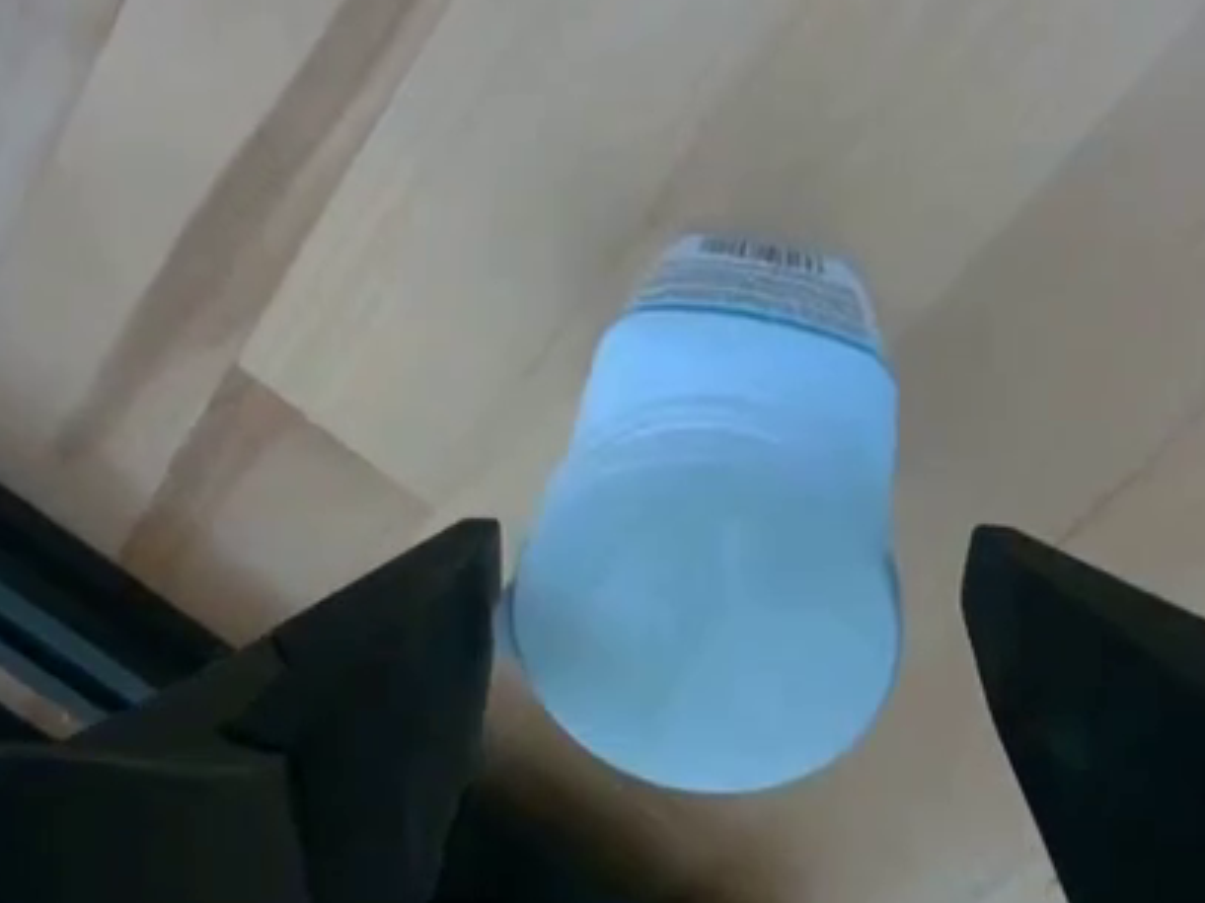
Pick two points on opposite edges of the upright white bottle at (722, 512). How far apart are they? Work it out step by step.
True span ≈ 3.5 cm
Endpoints: (537, 512), (892, 512)
Span in pixels = 892 - 537 = 355 px
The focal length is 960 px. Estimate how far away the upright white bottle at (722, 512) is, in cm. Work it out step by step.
Distance from the camera = focal length × true span / span in pixels = 960 × 3.5 / 355 = 9.5 cm
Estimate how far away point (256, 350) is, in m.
0.19
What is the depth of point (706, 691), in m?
0.10
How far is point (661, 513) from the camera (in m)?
0.09
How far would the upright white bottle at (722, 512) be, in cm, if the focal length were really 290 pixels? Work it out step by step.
Distance from the camera = focal length × true span / span in pixels = 290 × 3.5 / 355 = 2.9 cm
